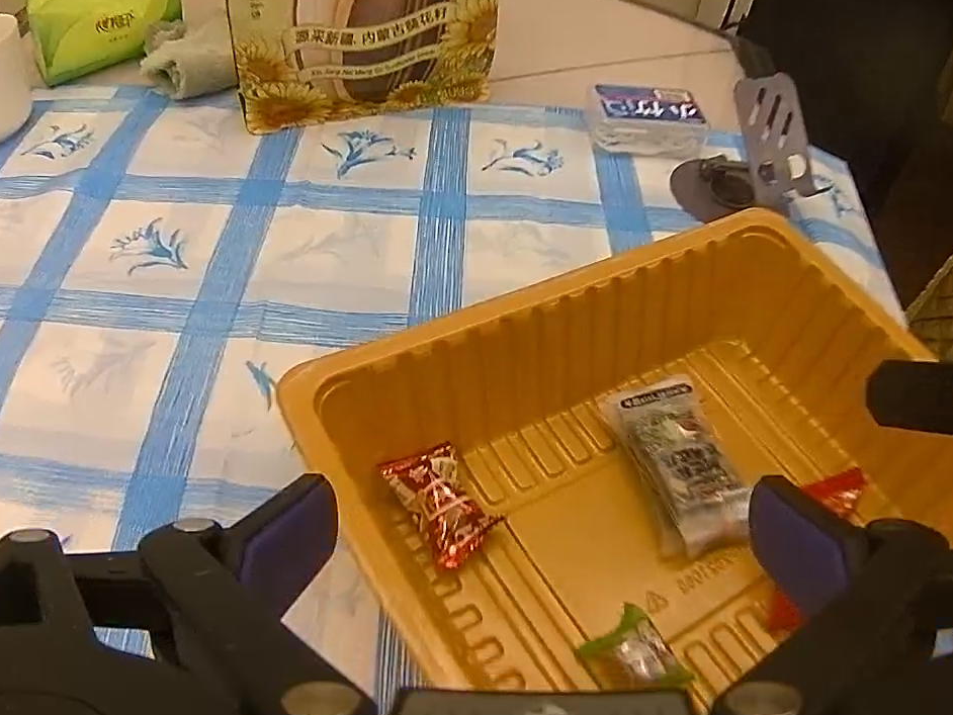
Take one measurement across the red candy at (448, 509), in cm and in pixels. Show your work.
Real span ≈ 4.9 cm
Opposite edges: (416, 455), (474, 553)
Apparent span = √((474 − 416)² + (553 − 455)²) = 114 px
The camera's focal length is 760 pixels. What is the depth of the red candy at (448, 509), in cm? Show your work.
Distance from the camera = focal length × real span / apparent span = 760 × 4.9 / 114 = 32.7 cm
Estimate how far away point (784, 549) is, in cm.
11.8
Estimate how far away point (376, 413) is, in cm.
30.4
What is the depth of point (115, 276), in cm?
39.3
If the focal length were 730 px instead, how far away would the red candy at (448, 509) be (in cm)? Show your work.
Distance from the camera = focal length × real span / apparent span = 730 × 4.9 / 114 = 31.4 cm
